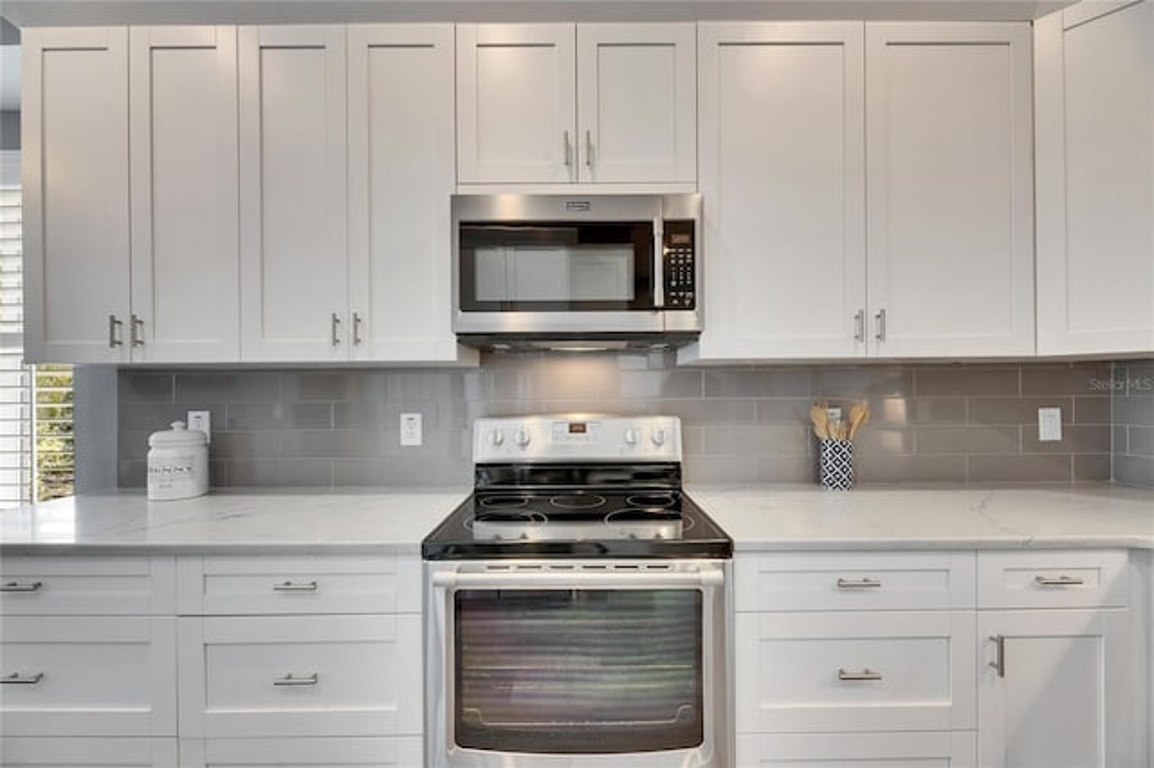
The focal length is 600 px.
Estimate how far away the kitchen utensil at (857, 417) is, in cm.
201.8
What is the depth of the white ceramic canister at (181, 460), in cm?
191.2
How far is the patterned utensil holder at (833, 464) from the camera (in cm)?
199.8
